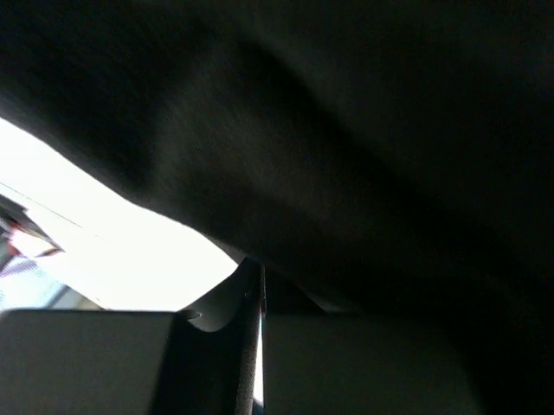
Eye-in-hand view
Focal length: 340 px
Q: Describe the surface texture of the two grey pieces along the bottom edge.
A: Smooth, plain and matte
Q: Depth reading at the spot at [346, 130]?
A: About 8.0 centimeters.
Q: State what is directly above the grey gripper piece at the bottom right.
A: A large black, fabric-like thing is directly above the gripper piece at the bottom right.
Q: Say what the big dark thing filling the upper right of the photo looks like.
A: It looks like soft black fabric, though it is too dark and blurry to be certain.
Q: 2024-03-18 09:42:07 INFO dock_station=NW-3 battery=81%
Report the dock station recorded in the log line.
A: The dock station recorded is NW-3.
